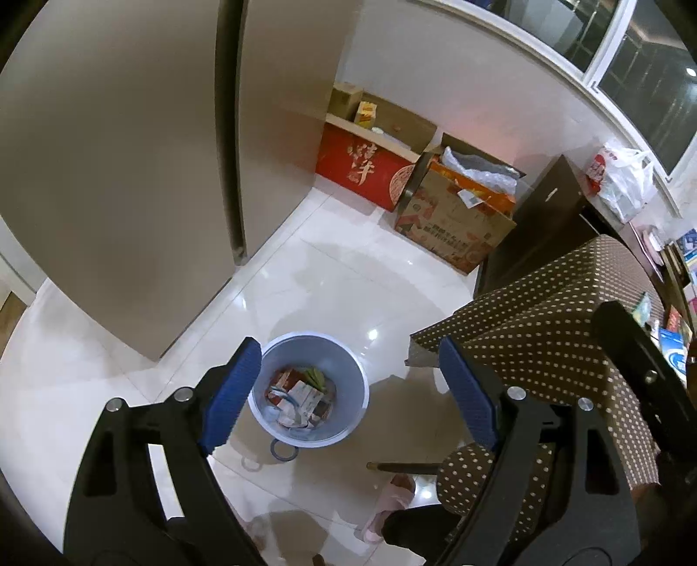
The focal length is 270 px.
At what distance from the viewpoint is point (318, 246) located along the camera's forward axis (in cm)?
99.9

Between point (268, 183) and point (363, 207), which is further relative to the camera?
point (363, 207)

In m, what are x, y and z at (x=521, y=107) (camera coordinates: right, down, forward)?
(0.673, -0.635, 0.760)

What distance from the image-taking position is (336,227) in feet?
3.502

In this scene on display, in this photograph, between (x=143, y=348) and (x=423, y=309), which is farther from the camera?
(x=423, y=309)

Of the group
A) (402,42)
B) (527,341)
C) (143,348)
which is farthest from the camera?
(402,42)

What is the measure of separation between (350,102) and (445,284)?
832 mm

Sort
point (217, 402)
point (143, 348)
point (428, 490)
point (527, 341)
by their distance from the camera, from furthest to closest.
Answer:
point (428, 490), point (143, 348), point (527, 341), point (217, 402)

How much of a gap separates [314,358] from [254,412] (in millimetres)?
246

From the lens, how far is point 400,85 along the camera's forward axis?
0.946 meters

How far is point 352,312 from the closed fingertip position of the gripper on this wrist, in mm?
767

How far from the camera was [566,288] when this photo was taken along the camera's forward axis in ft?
0.732

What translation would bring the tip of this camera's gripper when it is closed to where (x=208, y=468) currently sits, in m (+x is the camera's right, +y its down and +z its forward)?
(-0.035, 0.015, -0.085)

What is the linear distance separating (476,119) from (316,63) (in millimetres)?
704

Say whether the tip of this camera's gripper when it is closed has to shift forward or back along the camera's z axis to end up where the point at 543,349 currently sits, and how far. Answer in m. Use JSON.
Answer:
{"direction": "forward", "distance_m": 0.080}

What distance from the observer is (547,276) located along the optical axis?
0.934 ft

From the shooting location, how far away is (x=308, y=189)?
42.24 inches

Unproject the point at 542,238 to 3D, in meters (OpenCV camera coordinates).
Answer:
(0.650, -0.101, 0.740)

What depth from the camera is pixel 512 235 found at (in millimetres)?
1003

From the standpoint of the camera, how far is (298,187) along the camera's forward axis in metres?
0.959

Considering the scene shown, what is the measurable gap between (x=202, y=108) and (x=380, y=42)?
2.988 ft

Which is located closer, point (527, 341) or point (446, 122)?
point (527, 341)

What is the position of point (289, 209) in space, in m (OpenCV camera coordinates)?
(-0.234, -0.222, 0.981)

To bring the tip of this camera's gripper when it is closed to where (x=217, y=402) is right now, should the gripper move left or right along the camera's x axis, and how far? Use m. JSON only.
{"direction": "left", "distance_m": 0.041}

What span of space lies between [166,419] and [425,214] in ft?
3.415

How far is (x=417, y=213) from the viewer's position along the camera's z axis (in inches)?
40.34

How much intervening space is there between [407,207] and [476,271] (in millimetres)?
449
